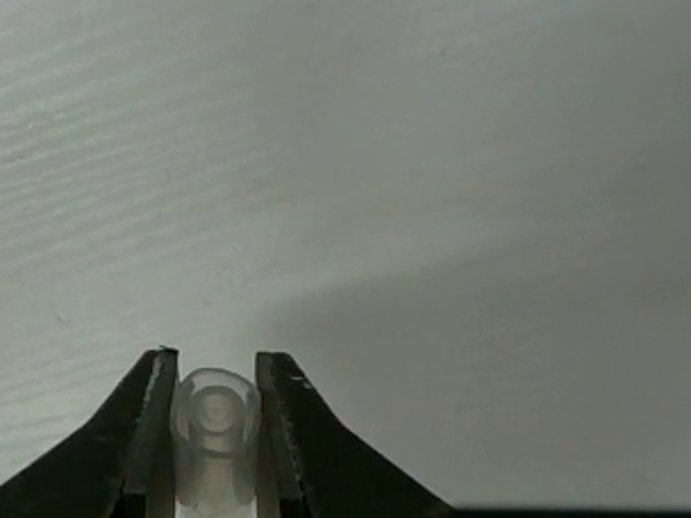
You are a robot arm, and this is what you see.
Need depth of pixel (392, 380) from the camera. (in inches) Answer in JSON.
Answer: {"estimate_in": 7.5}
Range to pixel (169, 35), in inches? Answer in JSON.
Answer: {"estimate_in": 6.5}
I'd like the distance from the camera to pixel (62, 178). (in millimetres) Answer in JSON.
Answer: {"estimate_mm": 172}
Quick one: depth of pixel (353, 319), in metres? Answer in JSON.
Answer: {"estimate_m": 0.185}
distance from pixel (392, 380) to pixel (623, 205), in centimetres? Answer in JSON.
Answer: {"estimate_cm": 5.7}
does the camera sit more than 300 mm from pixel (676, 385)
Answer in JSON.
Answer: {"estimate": false}
